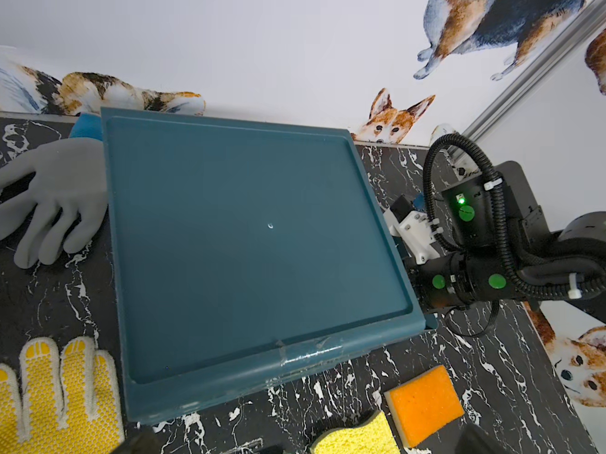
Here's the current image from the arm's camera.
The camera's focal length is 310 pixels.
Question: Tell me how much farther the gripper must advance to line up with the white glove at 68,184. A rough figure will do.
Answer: About 12 in

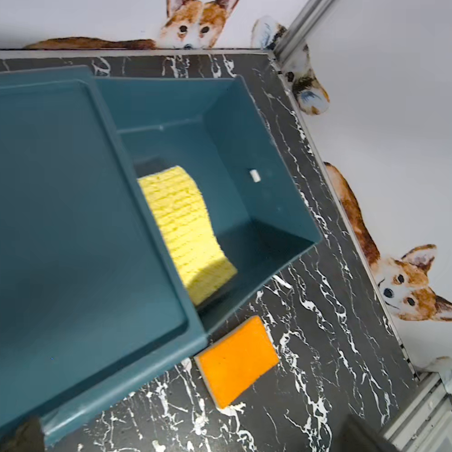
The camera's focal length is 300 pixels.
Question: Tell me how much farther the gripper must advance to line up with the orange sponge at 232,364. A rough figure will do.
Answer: About 10 in

